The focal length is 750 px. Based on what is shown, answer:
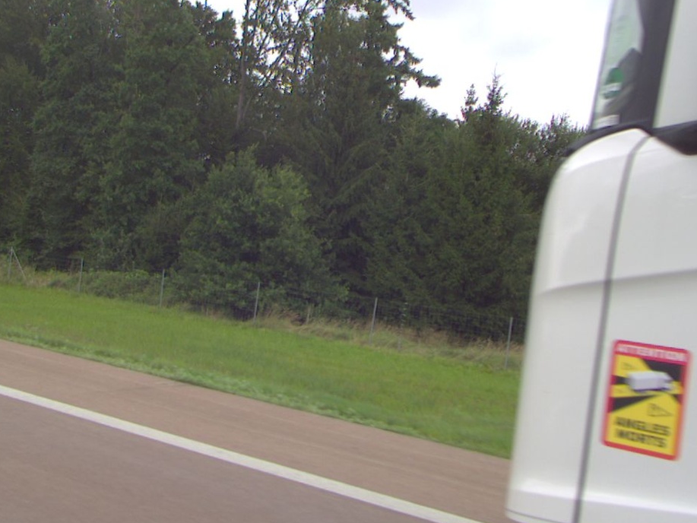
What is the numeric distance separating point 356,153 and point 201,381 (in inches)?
1363

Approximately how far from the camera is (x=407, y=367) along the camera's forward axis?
71.6 feet

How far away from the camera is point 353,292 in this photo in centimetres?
4112

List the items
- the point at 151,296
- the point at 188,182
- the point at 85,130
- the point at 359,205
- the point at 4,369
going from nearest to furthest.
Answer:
the point at 4,369 → the point at 151,296 → the point at 359,205 → the point at 188,182 → the point at 85,130

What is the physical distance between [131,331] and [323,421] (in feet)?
47.3

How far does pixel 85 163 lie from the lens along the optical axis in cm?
5335

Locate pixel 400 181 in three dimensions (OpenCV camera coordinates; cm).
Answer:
(283, -423, 4171)

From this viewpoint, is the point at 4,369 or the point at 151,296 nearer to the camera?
the point at 4,369

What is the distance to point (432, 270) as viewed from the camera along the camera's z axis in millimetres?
39128

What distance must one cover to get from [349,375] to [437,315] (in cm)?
1910

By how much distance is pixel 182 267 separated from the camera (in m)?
43.4

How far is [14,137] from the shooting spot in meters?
60.8

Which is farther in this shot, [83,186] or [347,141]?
[83,186]

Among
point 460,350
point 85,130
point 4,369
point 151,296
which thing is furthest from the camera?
point 85,130

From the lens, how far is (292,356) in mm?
20830

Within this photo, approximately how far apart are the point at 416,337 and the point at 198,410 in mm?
28865

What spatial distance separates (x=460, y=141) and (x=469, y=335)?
13.7m

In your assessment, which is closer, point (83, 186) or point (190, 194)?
point (190, 194)

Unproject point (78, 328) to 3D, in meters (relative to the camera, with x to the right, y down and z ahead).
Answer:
(-7.64, 1.83, 20.67)

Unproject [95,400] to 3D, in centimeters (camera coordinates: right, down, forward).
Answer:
(-270, 144, 778)

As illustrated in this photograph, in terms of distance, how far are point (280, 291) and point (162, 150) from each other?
16.7 m

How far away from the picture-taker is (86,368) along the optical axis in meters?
10.00

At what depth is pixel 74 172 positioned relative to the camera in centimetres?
5079
